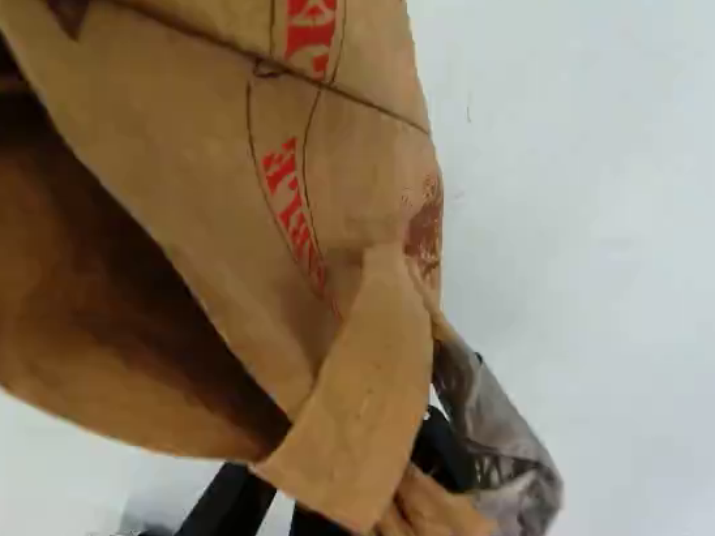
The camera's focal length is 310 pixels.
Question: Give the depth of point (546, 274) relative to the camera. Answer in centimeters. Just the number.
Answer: 38.5

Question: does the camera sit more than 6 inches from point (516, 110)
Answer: Yes

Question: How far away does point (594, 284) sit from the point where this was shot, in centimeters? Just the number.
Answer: 39.4

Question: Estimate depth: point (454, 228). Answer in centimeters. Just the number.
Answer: 35.8

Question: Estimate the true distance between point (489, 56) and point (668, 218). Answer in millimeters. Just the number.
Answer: 292

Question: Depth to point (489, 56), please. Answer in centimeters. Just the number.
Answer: 31.1

